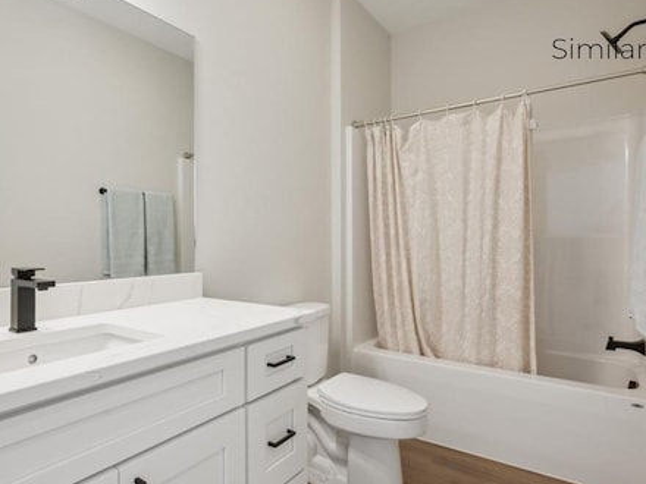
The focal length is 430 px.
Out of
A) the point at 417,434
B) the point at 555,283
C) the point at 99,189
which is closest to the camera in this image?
the point at 99,189

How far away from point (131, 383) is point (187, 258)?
902mm

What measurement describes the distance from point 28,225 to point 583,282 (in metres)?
2.89

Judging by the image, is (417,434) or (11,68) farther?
(417,434)

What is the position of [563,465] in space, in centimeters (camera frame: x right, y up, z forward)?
(105, -100, 208)

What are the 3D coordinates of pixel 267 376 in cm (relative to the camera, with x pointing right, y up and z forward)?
(-15, -36, 115)

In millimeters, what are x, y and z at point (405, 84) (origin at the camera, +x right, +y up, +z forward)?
(590, 1158, 3283)

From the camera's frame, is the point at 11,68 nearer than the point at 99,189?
Yes

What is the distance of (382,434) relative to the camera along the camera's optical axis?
1.67 meters

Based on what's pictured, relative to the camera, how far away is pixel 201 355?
0.94 metres

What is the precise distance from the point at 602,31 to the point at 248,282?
2.43 metres

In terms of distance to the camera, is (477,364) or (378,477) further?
(477,364)

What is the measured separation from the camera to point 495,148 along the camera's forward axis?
2.37 meters

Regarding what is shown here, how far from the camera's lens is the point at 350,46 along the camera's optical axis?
8.83 feet

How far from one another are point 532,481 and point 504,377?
0.45 m

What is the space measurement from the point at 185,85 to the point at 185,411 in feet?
4.08

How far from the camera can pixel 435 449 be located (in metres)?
2.29

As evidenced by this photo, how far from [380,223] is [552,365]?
4.51 ft

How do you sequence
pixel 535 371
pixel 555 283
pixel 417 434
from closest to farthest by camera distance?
pixel 417 434
pixel 535 371
pixel 555 283

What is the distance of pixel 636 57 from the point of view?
8.74 ft

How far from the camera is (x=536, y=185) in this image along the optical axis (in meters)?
2.91

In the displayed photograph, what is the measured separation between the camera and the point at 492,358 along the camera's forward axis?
2.41 m

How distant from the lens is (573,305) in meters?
2.80
